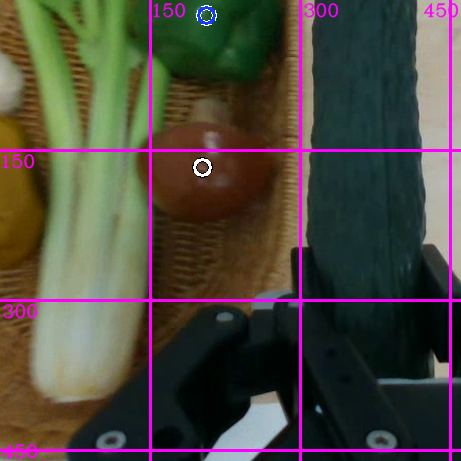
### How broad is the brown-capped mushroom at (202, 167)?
I'd estimate 0.075 m.

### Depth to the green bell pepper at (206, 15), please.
About 0.330 m from the camera.

